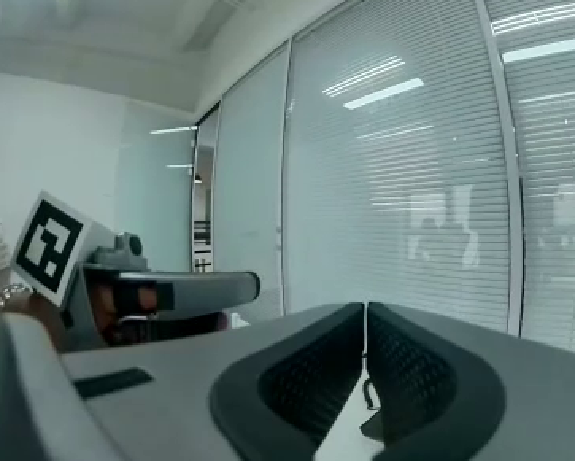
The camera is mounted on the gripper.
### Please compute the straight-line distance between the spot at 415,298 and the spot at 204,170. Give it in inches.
~111.6 in

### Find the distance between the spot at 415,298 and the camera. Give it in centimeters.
~74.1 cm

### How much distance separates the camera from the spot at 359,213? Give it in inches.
~36.2 in

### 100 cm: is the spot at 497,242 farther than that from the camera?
no

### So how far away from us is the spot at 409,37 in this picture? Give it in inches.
~26.0 in

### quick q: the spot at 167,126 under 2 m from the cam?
no

